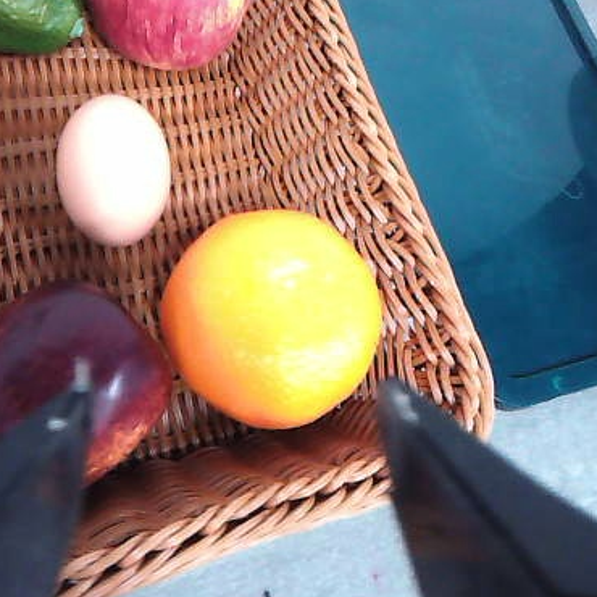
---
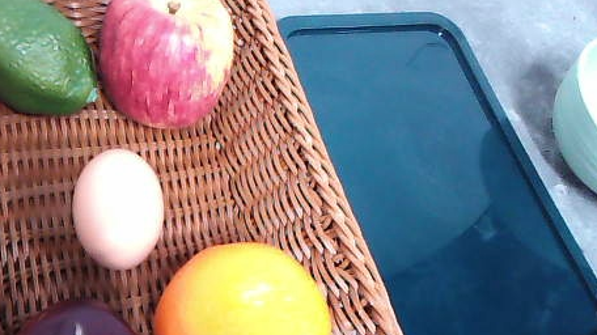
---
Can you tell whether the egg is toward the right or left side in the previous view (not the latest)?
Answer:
Left.
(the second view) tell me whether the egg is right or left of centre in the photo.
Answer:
Left.
